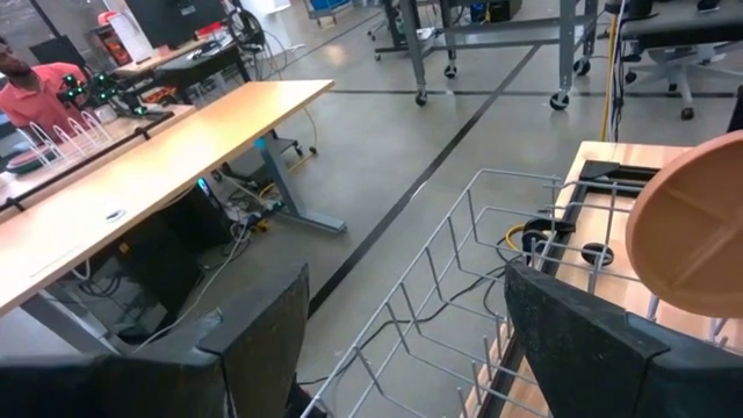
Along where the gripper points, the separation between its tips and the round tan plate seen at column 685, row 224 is 22.8 cm.
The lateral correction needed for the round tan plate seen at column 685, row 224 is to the right.
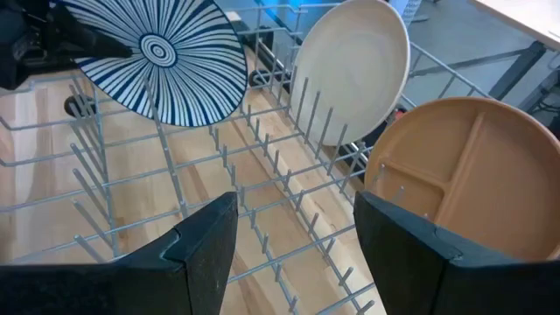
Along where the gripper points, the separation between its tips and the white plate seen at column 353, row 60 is 33.3 cm.
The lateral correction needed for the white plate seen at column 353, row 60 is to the right.
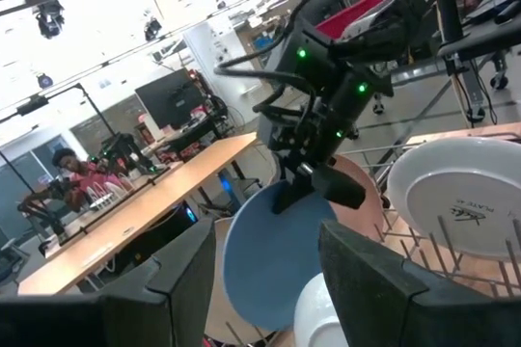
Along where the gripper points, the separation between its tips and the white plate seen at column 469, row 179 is 22.4 cm.
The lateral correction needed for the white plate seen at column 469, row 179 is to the right.
